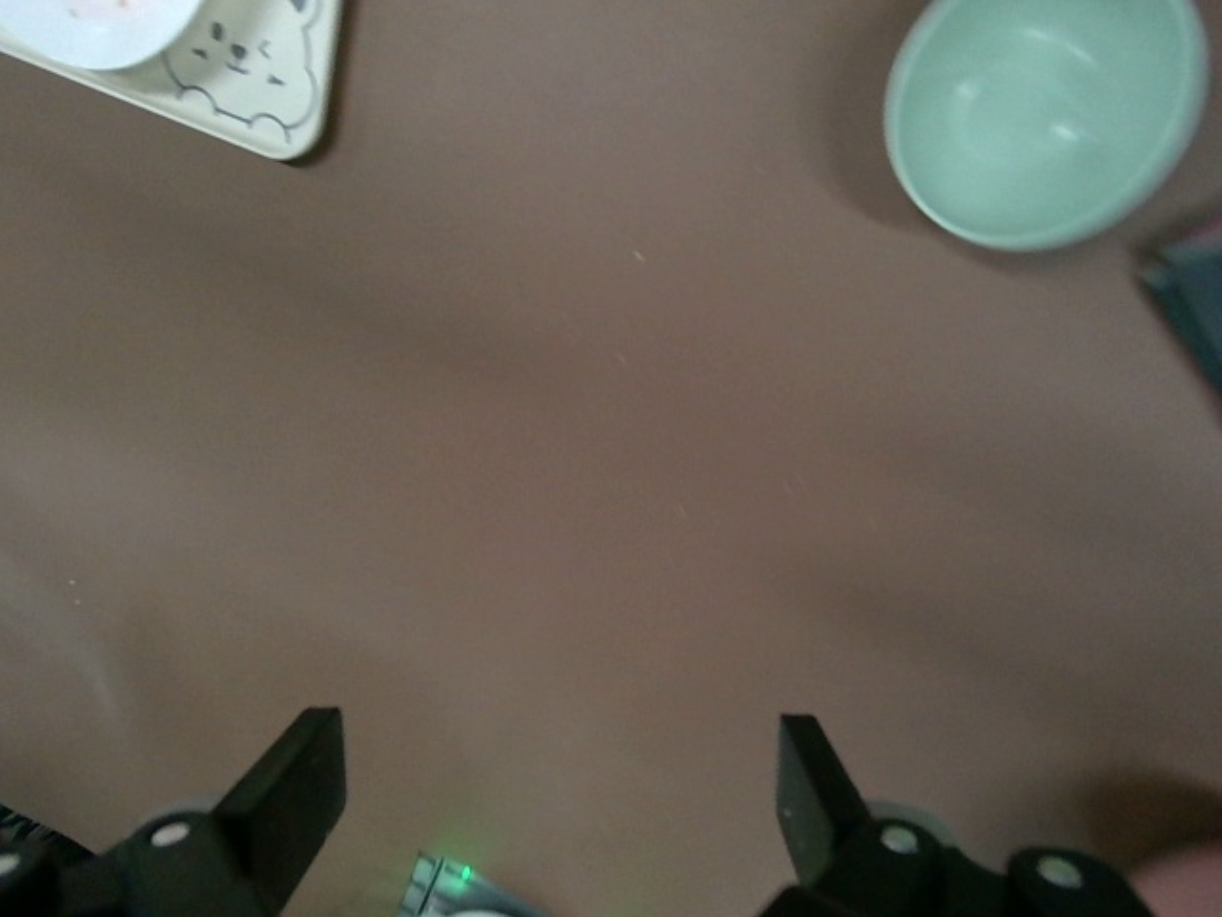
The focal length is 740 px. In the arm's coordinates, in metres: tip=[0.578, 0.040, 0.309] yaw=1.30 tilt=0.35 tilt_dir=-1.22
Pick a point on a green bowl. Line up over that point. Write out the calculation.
Green bowl: pixel (1041, 115)
Spot straight below the gripper: (738, 404)
Error right in the image ≈ 0.143 m
Error up in the image ≈ 0.156 m
Image right, in the arm's axes = (cos(yaw), sin(yaw)) = (cos(1.30), sin(1.30)) = (0.267, 0.964)
Image up, in the arm's axes = (-sin(yaw), cos(yaw)) = (-0.964, 0.267)
Move = error right · image right + error up · image up = 0.143 · (0.267, 0.964) + 0.156 · (-0.964, 0.267) = (-0.112, 0.180) m
Target = tip + move = (0.578, 0.040) + (-0.112, 0.180) = (0.466, 0.220) m
Length of the move = √((-0.112)² + 0.180²) = 0.212 m
Already lined up (within 0.02 m)? 0.212 ≥ 0.02, so no
